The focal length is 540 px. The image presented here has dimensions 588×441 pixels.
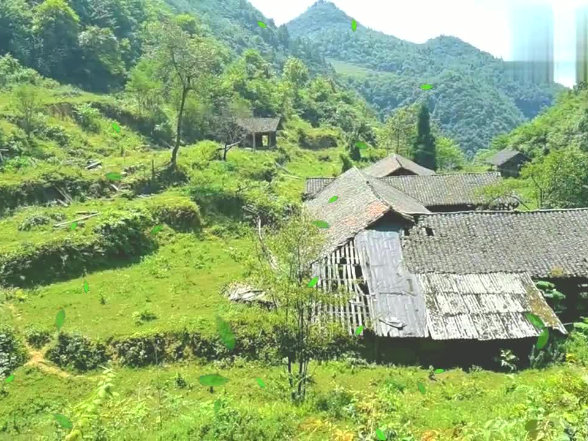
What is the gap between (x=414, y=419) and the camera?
383 inches

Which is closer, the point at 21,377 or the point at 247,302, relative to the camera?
the point at 21,377

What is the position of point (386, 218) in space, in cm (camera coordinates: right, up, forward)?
(358, 6, 2109)

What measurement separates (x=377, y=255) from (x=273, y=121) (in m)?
34.0

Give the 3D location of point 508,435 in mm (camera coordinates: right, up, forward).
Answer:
(2339, -2338, 5910)

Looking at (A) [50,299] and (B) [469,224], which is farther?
(B) [469,224]

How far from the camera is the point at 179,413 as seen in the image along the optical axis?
32.5 feet

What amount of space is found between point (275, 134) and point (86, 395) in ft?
137

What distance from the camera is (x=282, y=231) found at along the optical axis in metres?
12.7

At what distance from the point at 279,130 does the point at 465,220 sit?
3964 centimetres

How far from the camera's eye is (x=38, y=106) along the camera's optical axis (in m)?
34.4

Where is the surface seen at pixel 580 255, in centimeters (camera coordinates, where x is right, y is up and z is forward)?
(1030, -126, 1946)

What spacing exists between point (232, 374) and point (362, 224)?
27.9 feet

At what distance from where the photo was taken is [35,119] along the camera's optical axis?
32.8m

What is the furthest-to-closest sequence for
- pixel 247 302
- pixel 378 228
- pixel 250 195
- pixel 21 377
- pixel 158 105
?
pixel 158 105, pixel 250 195, pixel 378 228, pixel 247 302, pixel 21 377

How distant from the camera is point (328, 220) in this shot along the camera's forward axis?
25.0m

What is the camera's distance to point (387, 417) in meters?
8.50

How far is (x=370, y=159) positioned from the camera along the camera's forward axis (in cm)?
5907

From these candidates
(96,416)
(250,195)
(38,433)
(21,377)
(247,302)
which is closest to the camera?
(96,416)

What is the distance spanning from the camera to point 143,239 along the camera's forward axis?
23.5 m

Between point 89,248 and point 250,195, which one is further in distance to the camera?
point 250,195

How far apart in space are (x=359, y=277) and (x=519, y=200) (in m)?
19.7

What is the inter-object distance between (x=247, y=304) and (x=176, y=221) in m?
9.92
